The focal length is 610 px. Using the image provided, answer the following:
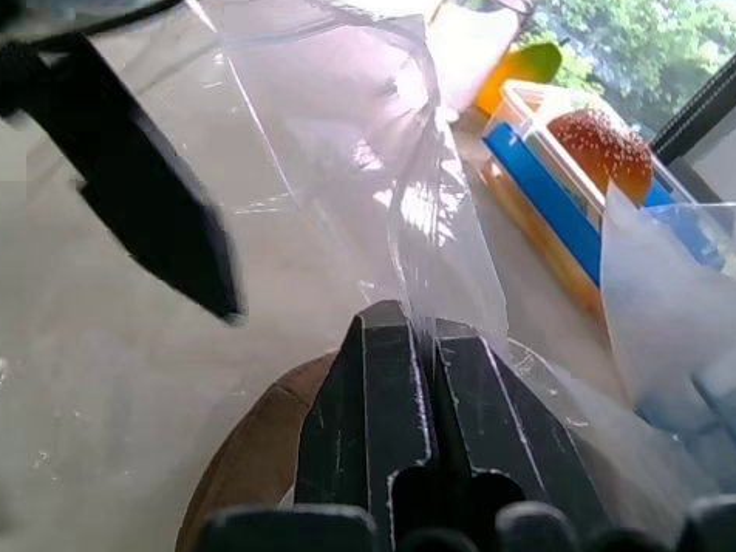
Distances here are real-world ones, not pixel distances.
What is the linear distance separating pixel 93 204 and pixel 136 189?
0.043 ft

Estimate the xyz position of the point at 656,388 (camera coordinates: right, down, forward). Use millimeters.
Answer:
(129, 51, 270)

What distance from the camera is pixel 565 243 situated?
423 mm

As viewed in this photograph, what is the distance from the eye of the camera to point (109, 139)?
0.14 m

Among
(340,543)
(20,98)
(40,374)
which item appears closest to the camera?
(340,543)

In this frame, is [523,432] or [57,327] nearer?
[523,432]

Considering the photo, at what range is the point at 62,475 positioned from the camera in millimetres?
173

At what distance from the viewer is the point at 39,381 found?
0.18 meters

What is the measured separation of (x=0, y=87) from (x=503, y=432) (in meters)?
0.11

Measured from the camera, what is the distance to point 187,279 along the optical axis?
6.20 inches

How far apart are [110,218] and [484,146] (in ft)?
1.30

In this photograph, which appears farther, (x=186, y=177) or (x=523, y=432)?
(x=186, y=177)

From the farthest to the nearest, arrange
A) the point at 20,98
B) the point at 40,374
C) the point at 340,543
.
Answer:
the point at 40,374
the point at 20,98
the point at 340,543

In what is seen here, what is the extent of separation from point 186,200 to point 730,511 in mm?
128

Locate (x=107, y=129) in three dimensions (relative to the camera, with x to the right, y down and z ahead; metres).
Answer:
(-0.060, -0.034, 0.141)

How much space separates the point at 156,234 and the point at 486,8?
14.37 inches

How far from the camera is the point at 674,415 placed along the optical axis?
0.866ft

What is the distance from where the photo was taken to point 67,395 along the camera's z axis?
7.36 inches

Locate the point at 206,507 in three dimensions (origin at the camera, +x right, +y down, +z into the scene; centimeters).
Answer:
(-4.1, 5.9, 15.0)

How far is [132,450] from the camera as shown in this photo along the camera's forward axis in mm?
185

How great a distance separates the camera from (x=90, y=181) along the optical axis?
5.89 inches

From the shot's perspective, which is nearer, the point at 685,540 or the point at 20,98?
the point at 685,540

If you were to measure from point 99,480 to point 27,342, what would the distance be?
5.1 centimetres
